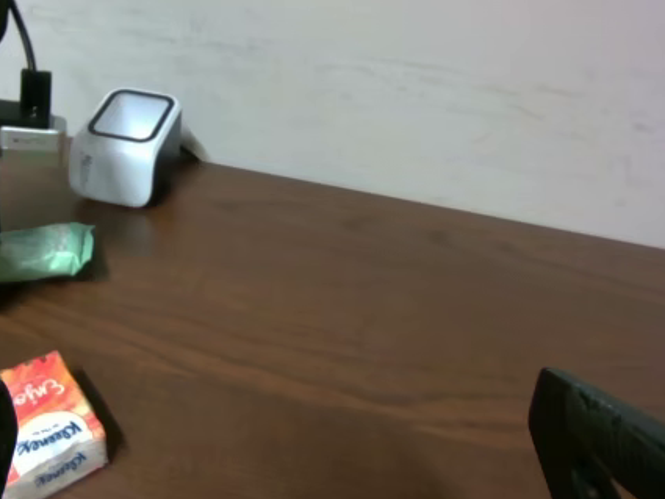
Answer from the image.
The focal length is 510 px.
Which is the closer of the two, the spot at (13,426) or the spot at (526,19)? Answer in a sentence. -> Of the spot at (13,426) and the spot at (526,19), nearest the camera position is the spot at (13,426).
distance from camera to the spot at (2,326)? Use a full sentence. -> The distance between the camera and the spot at (2,326) comes out to 0.32m.
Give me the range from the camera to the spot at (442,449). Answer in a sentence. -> Looking through the camera, the spot at (442,449) is about 0.31m away.
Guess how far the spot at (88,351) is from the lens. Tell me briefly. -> Measured from the camera, the spot at (88,351) is 0.32m away.
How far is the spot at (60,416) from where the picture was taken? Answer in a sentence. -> The estimated depth of the spot at (60,416) from the camera is 0.23m.
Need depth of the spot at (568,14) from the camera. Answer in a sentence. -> Seen from the camera, the spot at (568,14) lies at a depth of 0.52m.
